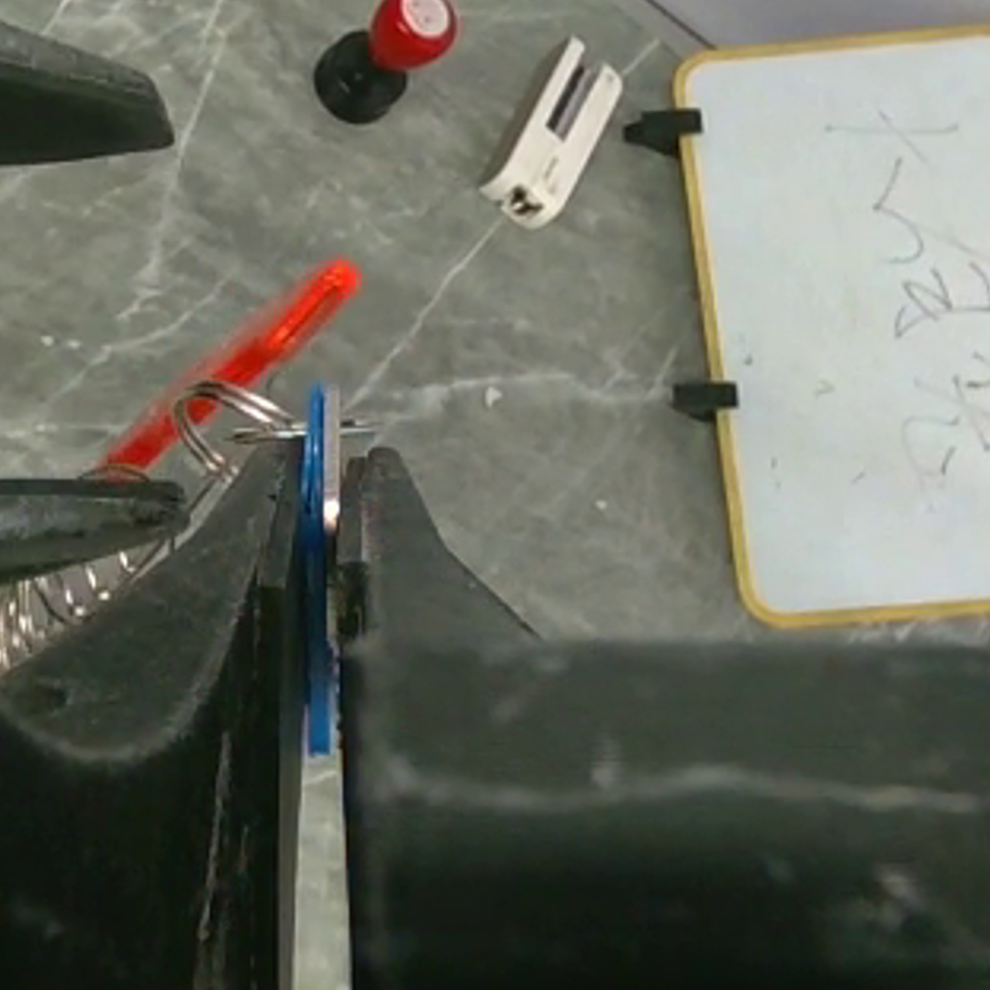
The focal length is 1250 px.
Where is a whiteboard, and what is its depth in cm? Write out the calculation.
Position in the image: (943, 442)
Endpoints: (893, 35), (968, 610)
Span in the image = sqrt((968 - 893)**2 + (610 - 35)**2) = 580 px
Real span ~ 29.6 cm
Depth = focal length * real span / span in the image = 1250 * 29.6 / 580 = 63.8 cm
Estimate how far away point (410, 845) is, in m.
0.036
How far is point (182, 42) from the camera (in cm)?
56.4
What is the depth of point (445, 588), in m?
0.100
